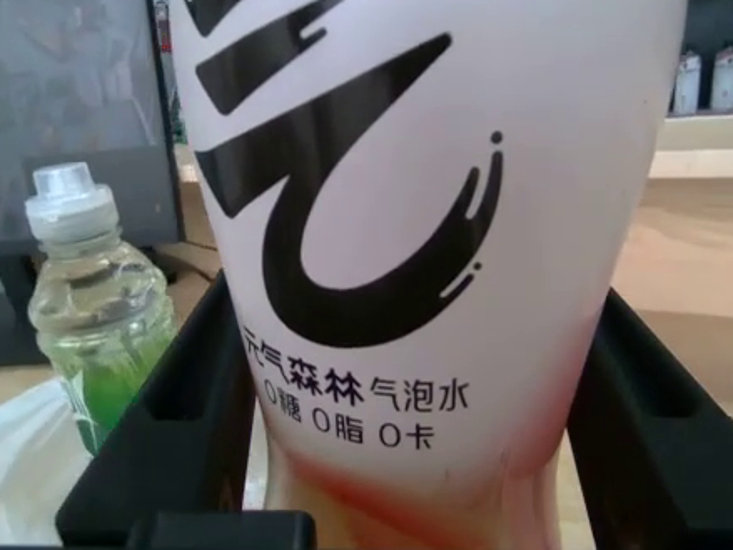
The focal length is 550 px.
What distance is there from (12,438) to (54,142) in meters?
0.335

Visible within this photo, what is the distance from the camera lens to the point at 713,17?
155.1 centimetres

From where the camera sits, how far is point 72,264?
248mm

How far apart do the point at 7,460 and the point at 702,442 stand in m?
0.363

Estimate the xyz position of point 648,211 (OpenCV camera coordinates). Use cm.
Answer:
(24.6, -5.6, 47.9)

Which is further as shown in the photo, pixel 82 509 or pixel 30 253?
pixel 30 253

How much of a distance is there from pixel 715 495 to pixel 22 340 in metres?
0.689

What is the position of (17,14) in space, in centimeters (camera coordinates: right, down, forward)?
(-33.9, -25.3, 52.1)

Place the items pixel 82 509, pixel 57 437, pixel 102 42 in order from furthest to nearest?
pixel 102 42, pixel 57 437, pixel 82 509

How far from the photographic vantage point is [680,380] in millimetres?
84

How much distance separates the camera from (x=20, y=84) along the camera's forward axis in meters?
0.535

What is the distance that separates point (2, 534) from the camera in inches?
11.53

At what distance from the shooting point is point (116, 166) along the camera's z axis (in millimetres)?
539

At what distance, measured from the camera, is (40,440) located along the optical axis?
0.330 m

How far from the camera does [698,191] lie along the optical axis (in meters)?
0.455

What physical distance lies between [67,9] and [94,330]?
41.9 centimetres

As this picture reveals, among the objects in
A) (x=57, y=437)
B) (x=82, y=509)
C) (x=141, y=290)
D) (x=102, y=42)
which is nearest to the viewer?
(x=82, y=509)

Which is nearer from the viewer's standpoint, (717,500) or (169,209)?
(717,500)

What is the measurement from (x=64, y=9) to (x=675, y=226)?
0.597 metres

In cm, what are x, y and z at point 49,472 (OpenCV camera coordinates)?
(-19.4, 12.0, 32.9)

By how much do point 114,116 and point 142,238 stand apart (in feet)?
0.399

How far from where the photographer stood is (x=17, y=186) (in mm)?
556

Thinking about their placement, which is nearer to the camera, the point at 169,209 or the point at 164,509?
the point at 164,509
